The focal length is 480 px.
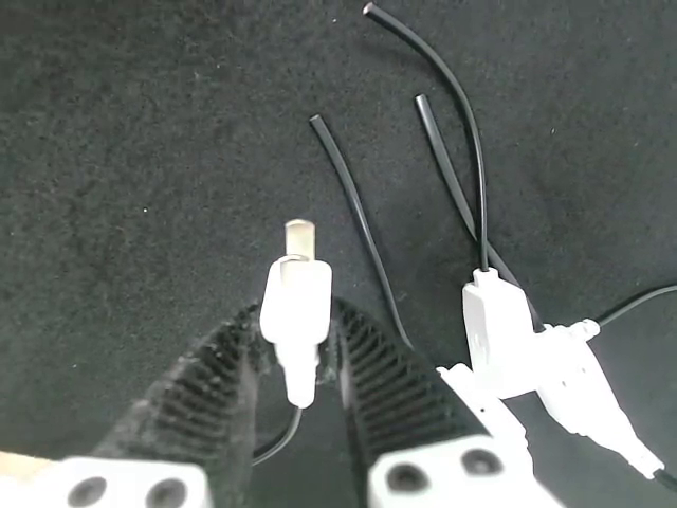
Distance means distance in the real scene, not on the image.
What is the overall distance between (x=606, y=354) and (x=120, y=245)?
244 mm

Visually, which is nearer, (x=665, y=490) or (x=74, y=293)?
(x=74, y=293)

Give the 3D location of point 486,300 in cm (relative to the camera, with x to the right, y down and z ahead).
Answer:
(6.6, 2.3, 20.8)

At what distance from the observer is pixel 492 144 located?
0.688 feet

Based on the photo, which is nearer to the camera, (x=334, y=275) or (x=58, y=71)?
(x=58, y=71)

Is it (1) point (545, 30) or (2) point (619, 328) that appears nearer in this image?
(1) point (545, 30)

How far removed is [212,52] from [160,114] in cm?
3.0

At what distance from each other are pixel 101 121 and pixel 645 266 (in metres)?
0.259

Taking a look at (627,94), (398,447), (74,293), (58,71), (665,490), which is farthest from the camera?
(665,490)

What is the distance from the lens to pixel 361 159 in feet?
0.654

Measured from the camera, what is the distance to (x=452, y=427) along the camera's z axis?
86mm

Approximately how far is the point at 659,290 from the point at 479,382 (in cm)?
11.0

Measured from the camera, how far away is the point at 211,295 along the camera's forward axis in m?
0.202

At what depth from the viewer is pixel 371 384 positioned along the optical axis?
98 mm

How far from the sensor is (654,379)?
0.878 feet

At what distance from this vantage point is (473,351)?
22.3 cm

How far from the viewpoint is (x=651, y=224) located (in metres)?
0.239

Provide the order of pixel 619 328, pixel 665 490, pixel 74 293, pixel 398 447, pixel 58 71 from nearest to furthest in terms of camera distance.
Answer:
1. pixel 398 447
2. pixel 58 71
3. pixel 74 293
4. pixel 619 328
5. pixel 665 490

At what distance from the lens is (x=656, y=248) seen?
243 millimetres

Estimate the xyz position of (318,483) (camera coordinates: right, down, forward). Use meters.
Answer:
(-0.007, 0.117, 0.240)

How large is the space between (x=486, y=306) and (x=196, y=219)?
0.418ft

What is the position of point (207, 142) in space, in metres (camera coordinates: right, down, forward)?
(-0.048, -0.040, 0.185)

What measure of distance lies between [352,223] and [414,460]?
0.450 ft
